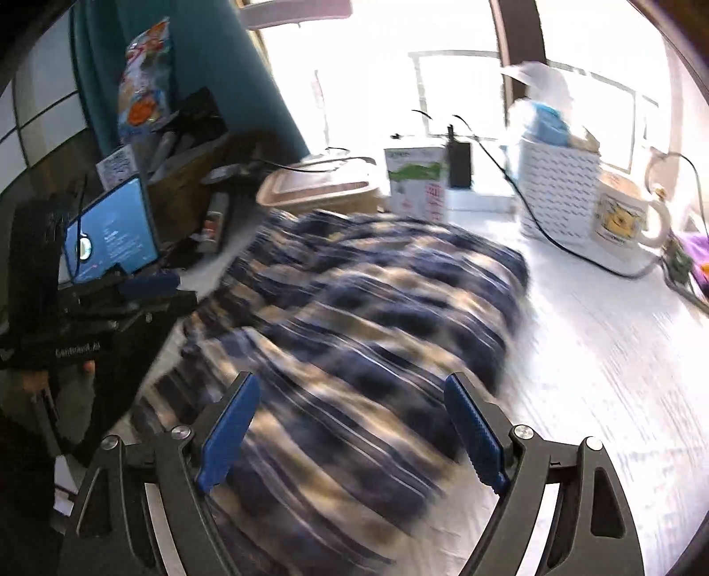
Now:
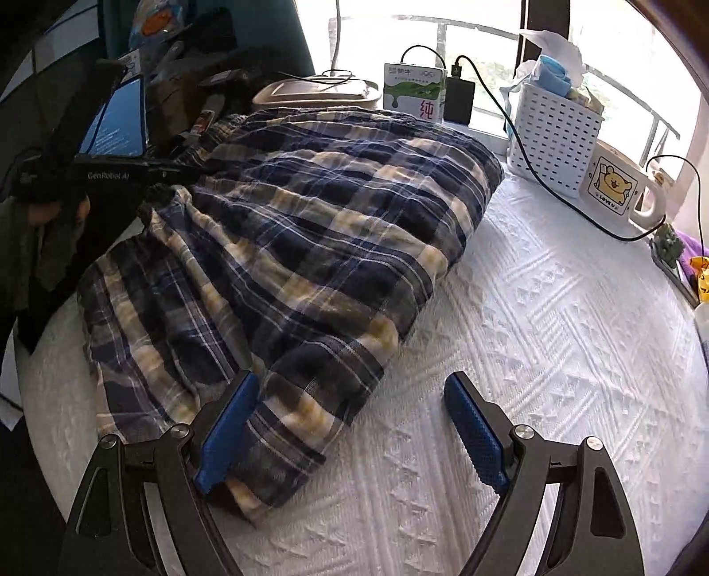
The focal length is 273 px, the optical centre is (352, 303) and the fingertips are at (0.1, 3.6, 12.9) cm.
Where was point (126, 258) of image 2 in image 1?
[170, 388]
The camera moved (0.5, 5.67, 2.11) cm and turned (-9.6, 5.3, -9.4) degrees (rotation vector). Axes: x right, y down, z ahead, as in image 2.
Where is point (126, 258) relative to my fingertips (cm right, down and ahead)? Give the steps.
In image 1: (170, 388)
Lens distortion: too large to triangulate
Depth ≈ 15.9 cm
Right of the camera ≈ -18.0 cm
Down from the camera ≈ -3.6 cm
From the fingertips = (right, down, depth) − fingertips = (-18.0, -3.6, 15.9) − (0.1, 3.6, 12.9) = (-18.1, -7.2, 3.0) cm
Between the fingers? no
